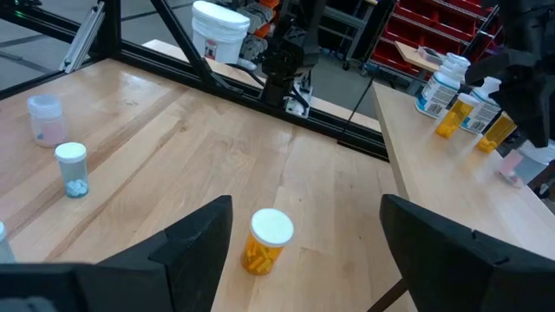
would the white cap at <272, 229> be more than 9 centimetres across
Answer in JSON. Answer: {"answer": false}
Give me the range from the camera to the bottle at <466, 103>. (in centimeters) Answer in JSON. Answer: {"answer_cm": 37.3}
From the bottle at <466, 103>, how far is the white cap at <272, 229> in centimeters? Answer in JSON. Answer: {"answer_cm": 31.0}
